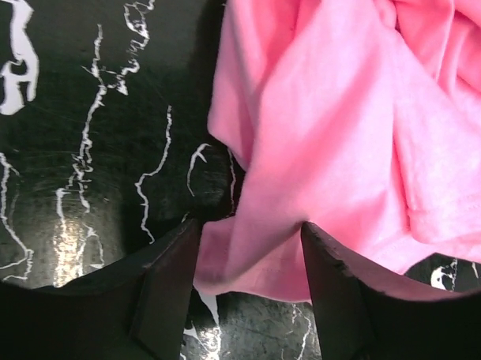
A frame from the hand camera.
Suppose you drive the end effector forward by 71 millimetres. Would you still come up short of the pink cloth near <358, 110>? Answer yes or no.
no
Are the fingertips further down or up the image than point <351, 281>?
up
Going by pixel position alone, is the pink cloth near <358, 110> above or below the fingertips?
above
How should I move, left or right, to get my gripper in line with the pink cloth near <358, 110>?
right
